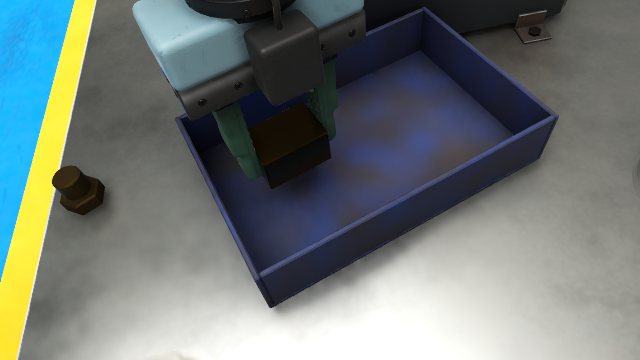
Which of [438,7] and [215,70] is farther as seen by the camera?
[438,7]

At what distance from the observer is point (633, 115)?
38.2 cm

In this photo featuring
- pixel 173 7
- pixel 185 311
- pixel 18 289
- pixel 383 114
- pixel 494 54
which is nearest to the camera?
pixel 173 7

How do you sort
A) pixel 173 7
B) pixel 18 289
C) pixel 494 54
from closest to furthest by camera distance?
pixel 173 7, pixel 494 54, pixel 18 289

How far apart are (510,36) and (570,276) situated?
0.821 feet

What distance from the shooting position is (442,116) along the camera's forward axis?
0.398 meters

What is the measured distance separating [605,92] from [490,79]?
0.371 feet

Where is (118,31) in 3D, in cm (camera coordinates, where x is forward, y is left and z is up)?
(52.6, 22.9, 16.9)

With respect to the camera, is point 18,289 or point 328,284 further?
point 18,289

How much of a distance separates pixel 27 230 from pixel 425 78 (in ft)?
4.714

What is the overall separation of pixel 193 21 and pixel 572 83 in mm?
343

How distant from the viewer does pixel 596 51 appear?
0.429 metres

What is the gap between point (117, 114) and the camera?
448 mm

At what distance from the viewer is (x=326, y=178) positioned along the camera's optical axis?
373 mm

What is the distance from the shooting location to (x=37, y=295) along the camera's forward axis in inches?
13.56

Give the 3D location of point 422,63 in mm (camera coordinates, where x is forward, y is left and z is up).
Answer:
(438, -97, 110)

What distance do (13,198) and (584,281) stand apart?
1.679 metres

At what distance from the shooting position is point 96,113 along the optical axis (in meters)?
0.452

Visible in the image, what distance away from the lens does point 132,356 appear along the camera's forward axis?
0.311m

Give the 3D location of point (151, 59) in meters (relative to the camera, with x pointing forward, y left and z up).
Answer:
(0.491, 0.179, 0.128)

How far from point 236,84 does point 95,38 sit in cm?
36.7

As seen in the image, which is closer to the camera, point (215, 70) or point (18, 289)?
point (215, 70)

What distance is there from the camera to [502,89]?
365 mm
